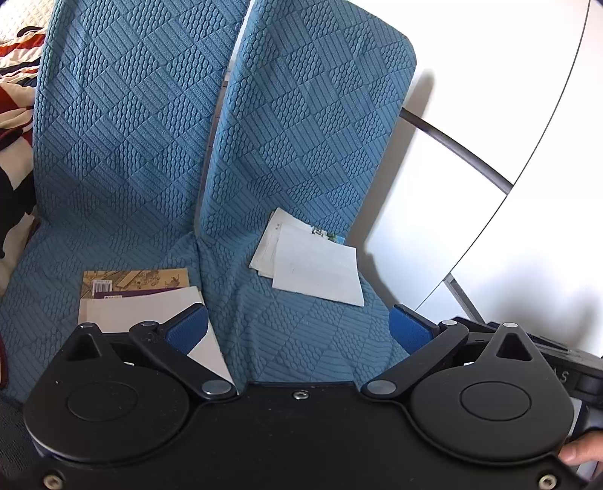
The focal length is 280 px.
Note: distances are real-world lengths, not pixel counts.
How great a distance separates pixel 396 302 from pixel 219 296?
1.453 feet

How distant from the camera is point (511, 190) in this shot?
0.42 meters

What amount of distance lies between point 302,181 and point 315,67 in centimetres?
23.0

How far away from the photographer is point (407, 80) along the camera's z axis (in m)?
0.50

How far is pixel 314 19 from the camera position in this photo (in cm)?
37.4

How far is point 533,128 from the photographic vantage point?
367 mm

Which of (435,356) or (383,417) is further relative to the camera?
(435,356)

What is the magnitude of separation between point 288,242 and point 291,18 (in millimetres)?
446

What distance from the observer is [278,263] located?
56.9 centimetres

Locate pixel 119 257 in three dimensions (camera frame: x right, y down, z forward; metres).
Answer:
(-0.321, 0.034, 0.431)

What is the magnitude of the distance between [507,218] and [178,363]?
56.4 cm

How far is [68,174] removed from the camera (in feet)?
1.27

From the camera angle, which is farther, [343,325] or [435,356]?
[343,325]

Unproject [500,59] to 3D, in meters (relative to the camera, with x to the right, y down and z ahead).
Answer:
(0.422, -0.376, 0.395)

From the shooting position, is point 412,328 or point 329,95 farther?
point 329,95

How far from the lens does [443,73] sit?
20.90 inches

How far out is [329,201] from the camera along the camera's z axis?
2.052 feet

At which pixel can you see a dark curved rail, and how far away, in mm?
(460, 147), 523 mm
